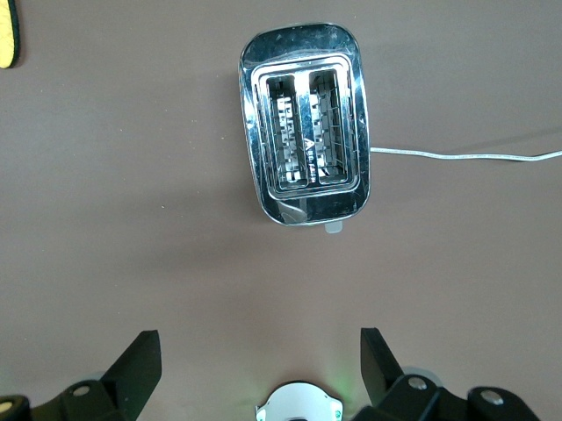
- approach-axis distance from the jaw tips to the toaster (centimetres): 28.1
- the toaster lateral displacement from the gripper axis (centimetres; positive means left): -4.1
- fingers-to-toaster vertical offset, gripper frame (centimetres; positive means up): 14.0
